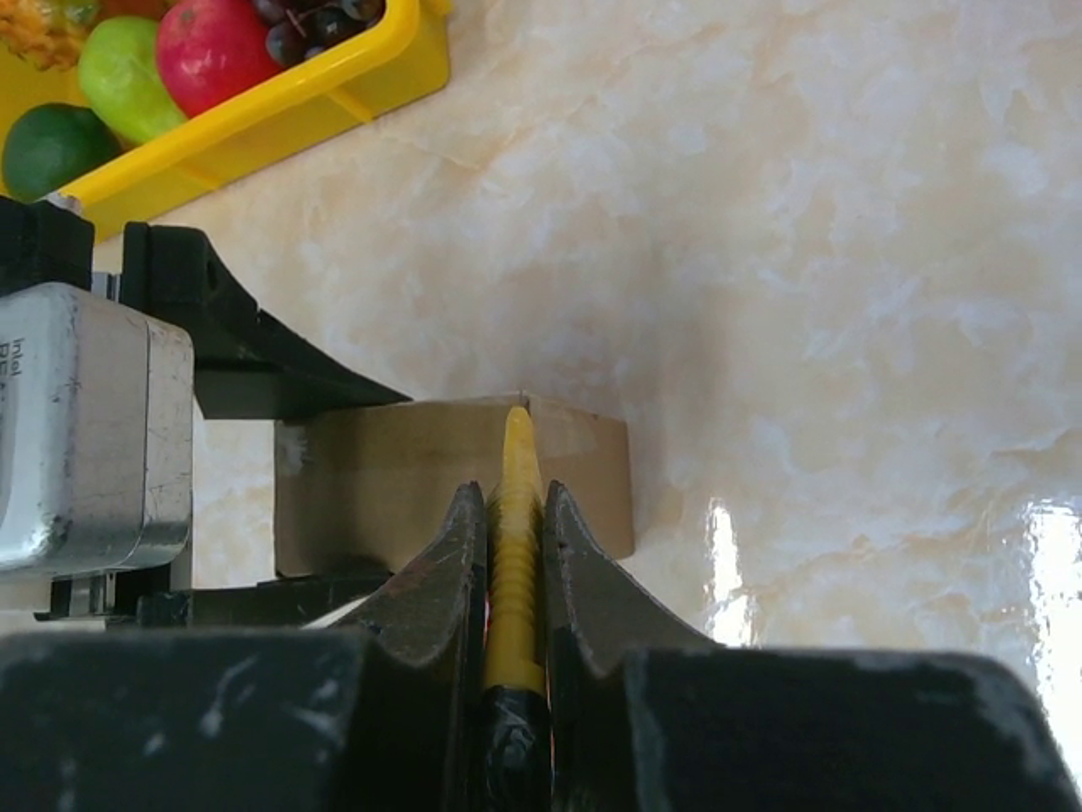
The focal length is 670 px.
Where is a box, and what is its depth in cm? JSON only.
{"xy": [366, 477], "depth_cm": 23.3}
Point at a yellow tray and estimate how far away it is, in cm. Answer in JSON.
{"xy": [396, 63], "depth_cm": 33.4}
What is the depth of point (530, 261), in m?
0.33
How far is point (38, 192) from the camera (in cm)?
43.8
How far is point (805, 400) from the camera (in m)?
0.27
